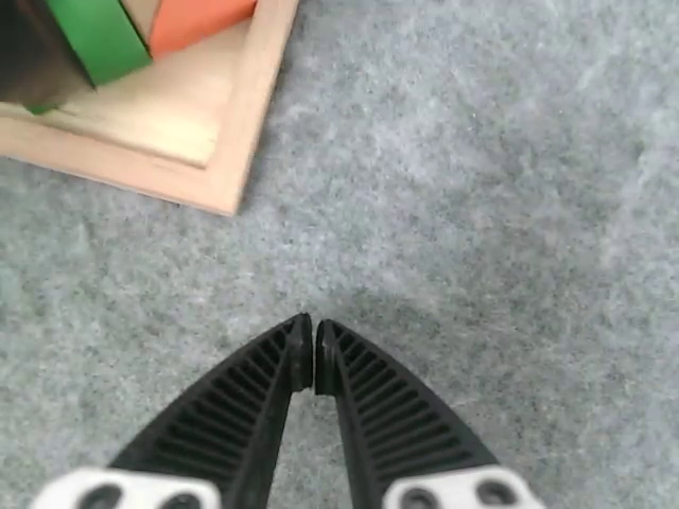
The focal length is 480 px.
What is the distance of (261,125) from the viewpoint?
14.3cm

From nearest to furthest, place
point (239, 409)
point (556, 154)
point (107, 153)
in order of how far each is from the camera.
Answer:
point (239, 409)
point (107, 153)
point (556, 154)

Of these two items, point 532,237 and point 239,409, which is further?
point 532,237

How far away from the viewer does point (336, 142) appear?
0.15m

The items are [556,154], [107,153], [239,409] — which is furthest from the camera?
[556,154]

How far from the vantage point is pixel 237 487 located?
7.6 cm

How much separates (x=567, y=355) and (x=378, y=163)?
0.09 metres

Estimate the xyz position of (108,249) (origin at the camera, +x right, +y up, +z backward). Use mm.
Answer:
(-66, 0, -140)

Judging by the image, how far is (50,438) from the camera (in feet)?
0.44

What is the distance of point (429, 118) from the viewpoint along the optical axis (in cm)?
15.5

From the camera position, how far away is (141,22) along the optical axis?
137mm

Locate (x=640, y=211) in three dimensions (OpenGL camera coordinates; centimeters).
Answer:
(10.1, 1.2, -16.0)

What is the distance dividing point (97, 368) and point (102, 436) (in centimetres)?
1.9

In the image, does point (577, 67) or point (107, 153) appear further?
point (577, 67)

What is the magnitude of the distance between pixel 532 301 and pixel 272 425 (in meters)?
0.10

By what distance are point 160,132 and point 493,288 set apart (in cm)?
11.2

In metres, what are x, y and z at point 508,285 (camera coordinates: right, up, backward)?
(0.055, -0.012, -0.153)

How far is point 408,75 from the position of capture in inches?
6.11

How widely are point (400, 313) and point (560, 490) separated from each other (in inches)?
2.90

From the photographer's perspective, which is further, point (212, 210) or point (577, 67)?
point (577, 67)

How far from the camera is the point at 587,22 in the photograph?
164 mm

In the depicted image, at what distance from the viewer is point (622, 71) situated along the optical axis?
16.4 centimetres

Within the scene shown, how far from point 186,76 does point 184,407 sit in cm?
9.8
